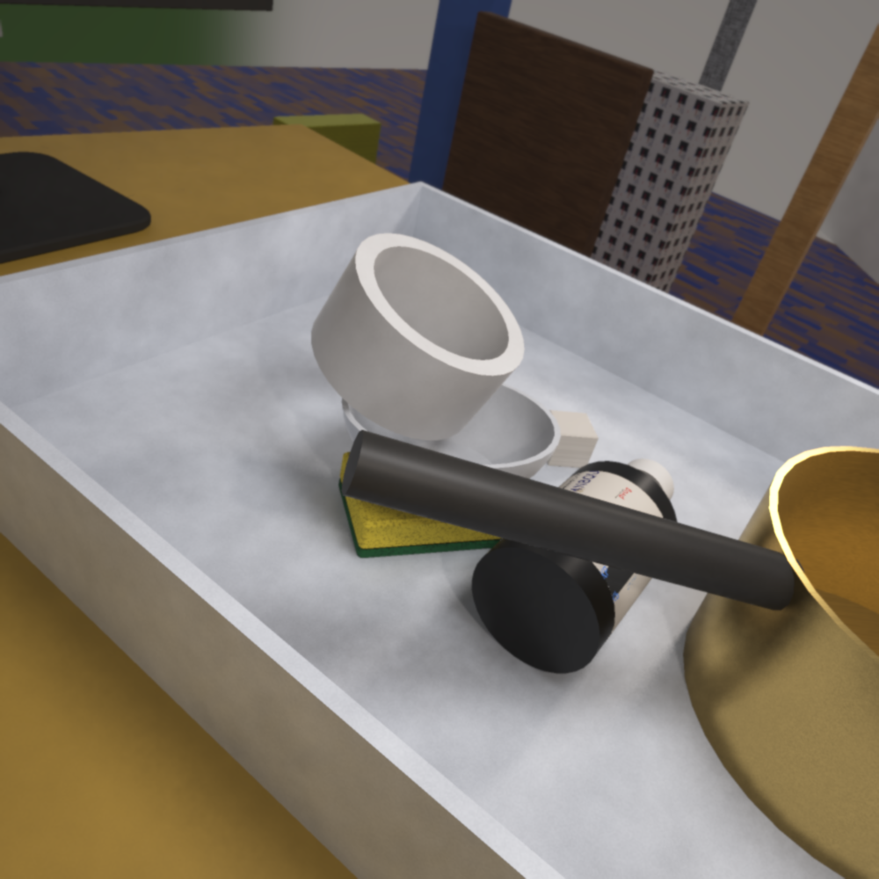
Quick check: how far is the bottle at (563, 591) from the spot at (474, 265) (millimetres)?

363 mm

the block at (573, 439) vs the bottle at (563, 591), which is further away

The block

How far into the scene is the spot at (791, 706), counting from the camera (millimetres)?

271 mm

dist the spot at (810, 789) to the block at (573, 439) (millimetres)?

219 mm

